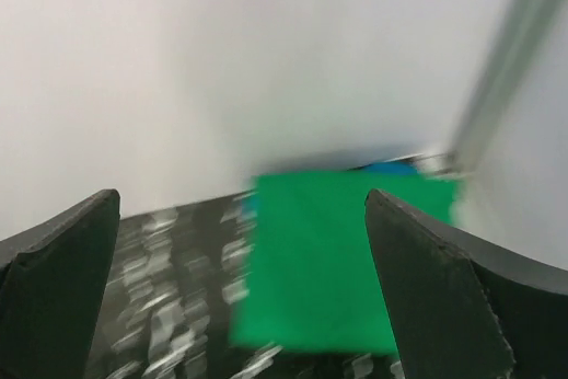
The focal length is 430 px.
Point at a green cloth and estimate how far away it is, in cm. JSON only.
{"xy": [313, 299], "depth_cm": 44.7}
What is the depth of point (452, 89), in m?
0.479
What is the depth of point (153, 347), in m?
0.519
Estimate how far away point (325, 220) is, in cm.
49.0
